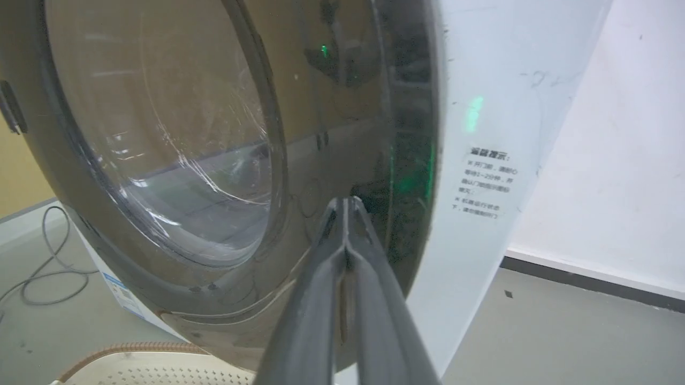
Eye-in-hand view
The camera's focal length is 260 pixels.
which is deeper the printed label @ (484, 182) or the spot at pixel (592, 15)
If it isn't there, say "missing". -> the printed label @ (484, 182)
